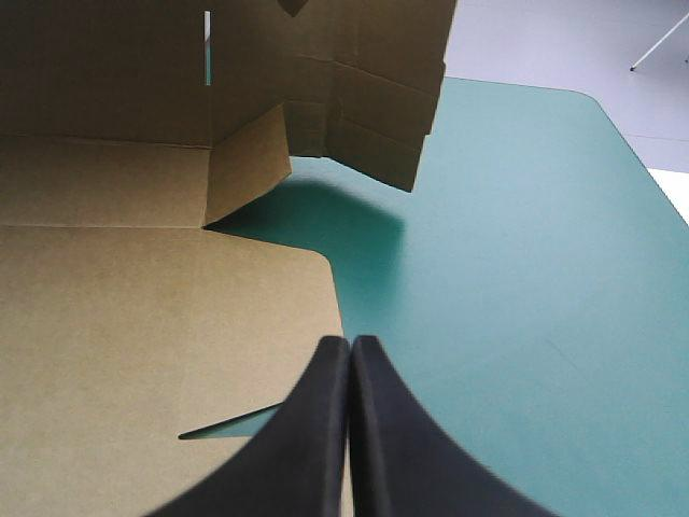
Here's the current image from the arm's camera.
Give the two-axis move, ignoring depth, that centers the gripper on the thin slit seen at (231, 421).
left by 6.0 centimetres, then down by 11.7 centimetres
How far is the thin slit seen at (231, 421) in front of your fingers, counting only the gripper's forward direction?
12.3 centimetres
